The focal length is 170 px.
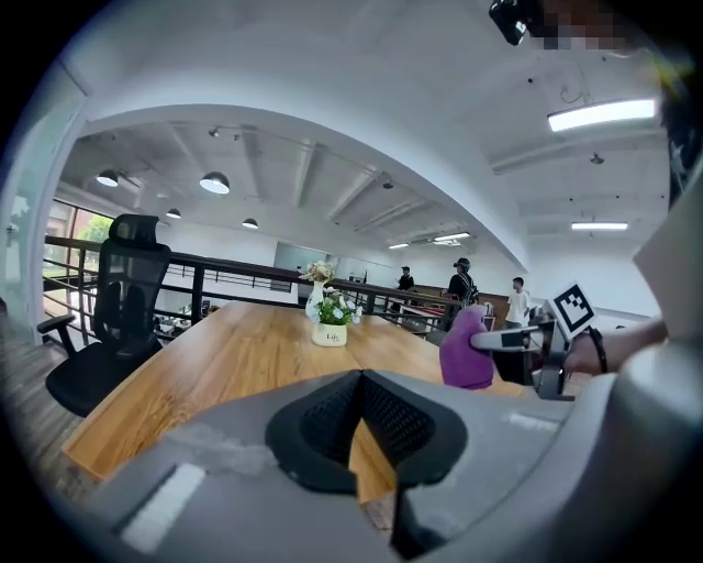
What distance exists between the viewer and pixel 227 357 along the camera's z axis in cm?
34.1

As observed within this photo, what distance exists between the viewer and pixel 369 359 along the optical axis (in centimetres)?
51.5

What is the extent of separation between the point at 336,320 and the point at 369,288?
2.639ft

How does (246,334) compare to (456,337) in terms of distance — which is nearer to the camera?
(456,337)

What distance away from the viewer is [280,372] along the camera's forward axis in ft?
1.158

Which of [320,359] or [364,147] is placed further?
[364,147]

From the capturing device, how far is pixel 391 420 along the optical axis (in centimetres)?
7.2

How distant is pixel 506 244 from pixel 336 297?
10.985ft

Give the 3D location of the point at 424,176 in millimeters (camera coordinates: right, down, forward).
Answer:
(700, -1090, 1423)

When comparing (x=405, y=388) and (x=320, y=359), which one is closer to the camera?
(x=405, y=388)

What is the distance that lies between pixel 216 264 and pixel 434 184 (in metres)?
2.039

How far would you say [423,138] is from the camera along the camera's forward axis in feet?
4.741

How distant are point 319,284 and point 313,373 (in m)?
0.545

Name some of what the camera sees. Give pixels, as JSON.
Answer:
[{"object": "dark railing", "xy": [199, 291]}]

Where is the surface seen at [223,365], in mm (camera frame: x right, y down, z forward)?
(-309, 191, 307)

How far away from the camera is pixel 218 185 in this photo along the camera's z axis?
1.959 meters

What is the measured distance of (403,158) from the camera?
131.2 centimetres

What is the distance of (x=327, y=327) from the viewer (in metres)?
0.545
